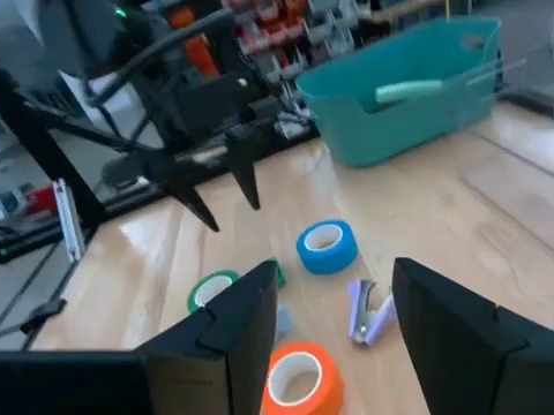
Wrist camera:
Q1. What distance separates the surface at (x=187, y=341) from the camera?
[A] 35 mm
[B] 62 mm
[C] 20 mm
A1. [B] 62 mm

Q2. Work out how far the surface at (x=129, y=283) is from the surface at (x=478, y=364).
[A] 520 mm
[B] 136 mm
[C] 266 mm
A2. [A] 520 mm

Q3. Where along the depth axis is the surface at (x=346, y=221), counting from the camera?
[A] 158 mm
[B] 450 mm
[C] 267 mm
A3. [B] 450 mm

